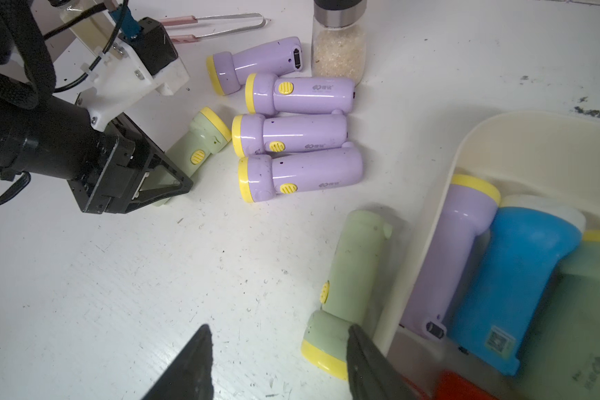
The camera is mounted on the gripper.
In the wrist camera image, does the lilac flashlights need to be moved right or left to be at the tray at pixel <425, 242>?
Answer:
right
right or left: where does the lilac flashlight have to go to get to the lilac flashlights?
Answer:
left
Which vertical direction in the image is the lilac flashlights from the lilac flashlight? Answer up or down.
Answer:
up
